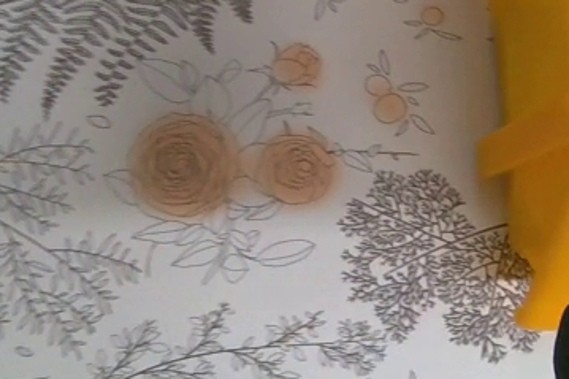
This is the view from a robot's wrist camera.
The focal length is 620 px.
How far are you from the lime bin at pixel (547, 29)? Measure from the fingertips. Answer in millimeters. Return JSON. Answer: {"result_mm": 143}
